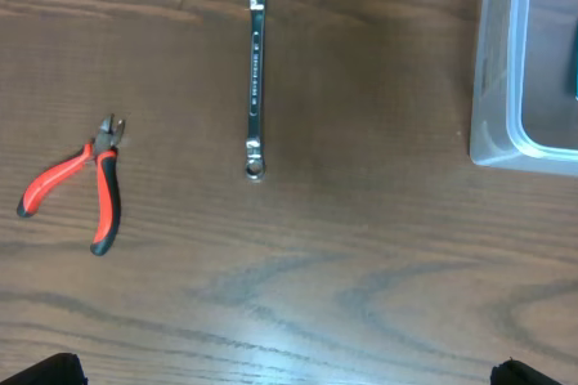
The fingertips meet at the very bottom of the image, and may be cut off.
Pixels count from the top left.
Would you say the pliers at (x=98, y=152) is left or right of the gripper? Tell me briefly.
Left, I think.
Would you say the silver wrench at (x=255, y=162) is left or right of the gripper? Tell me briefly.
Left, I think.
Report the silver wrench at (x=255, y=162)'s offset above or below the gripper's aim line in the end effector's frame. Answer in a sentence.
The gripper should go 0.9 inches down.
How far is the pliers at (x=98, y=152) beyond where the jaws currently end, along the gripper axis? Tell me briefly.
The pliers at (x=98, y=152): 10.1 inches.
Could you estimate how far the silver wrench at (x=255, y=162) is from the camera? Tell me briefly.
12.9 inches from the camera.
